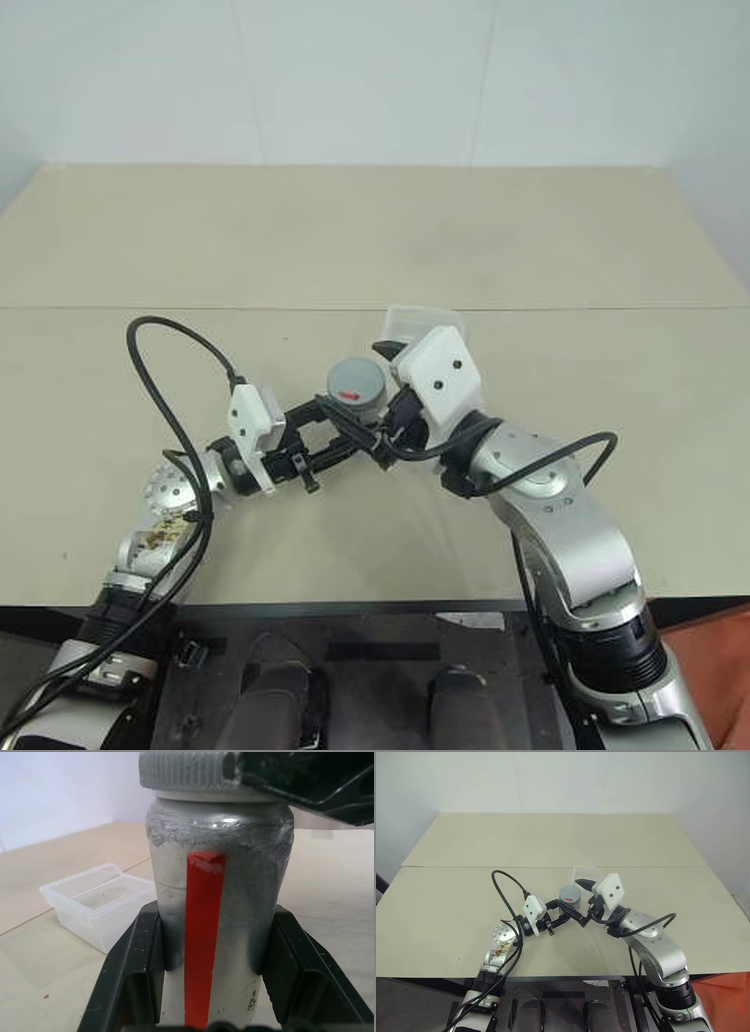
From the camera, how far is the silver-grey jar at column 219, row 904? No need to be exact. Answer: roughly 62 mm
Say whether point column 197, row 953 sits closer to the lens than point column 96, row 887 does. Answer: yep
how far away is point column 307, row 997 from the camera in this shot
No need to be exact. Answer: roughly 63 mm
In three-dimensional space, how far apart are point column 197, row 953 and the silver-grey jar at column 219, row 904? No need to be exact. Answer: roughly 19 mm
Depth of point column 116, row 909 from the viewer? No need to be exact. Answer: roughly 206 mm
